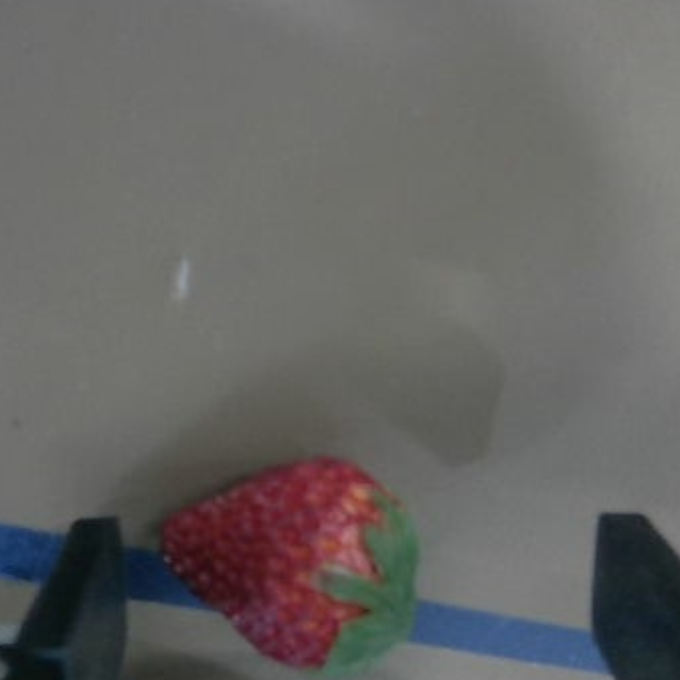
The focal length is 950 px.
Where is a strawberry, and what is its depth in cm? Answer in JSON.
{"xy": [302, 551], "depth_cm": 12.9}
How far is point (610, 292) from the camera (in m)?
0.155
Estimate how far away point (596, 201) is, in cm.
14.7
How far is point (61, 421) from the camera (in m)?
0.137
